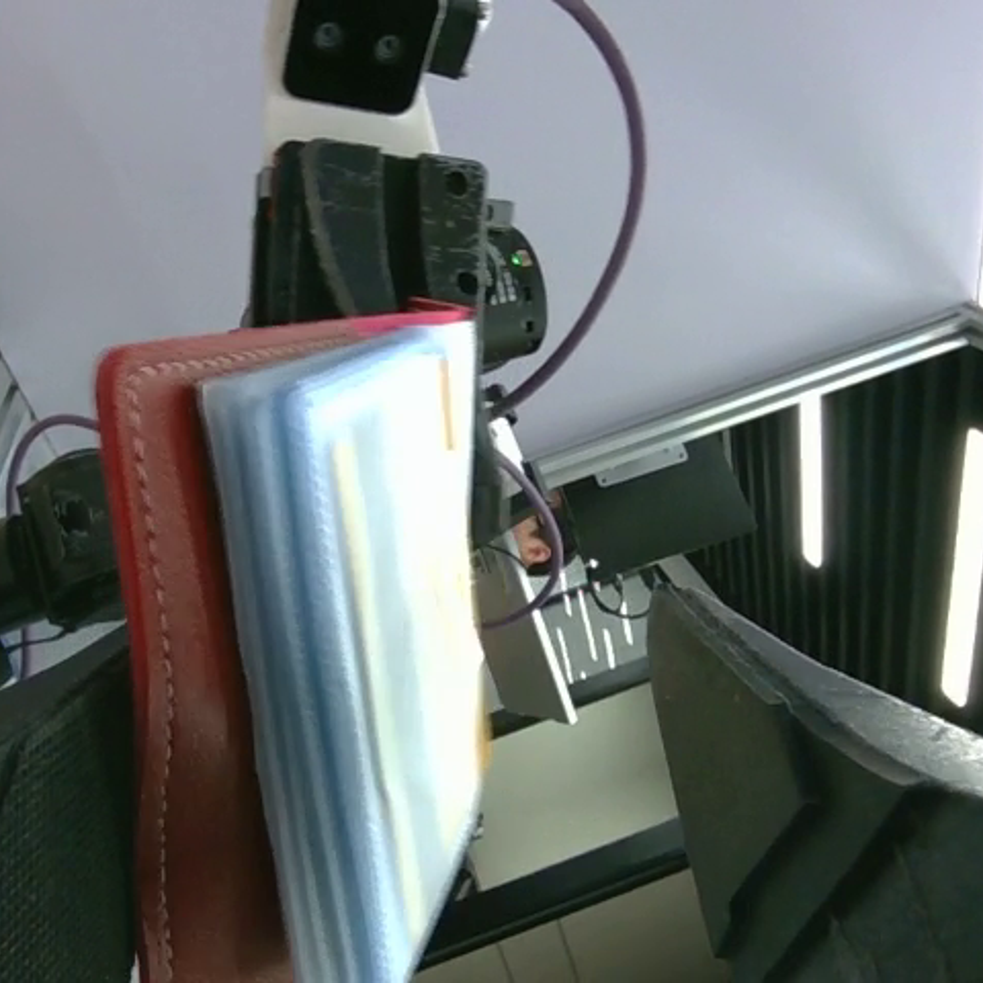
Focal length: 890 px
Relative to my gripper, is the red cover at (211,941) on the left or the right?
Left.
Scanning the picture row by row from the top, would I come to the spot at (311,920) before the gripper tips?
No.
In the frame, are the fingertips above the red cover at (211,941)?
Yes.
